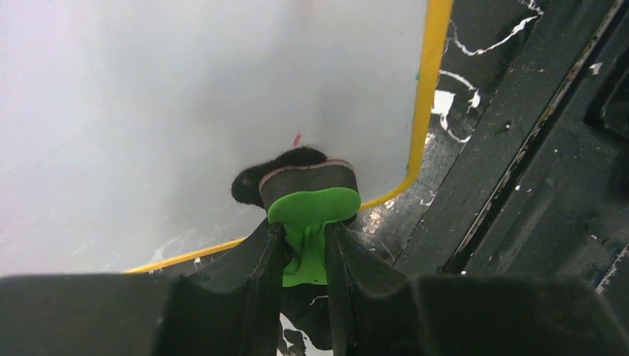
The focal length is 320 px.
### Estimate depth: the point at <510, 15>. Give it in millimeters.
164 mm

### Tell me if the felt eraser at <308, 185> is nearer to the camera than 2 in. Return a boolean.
false

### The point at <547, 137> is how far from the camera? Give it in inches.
6.6 in

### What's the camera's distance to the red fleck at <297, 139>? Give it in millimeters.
122 mm

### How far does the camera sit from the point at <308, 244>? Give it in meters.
0.131 m

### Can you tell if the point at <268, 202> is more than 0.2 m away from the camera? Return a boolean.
false

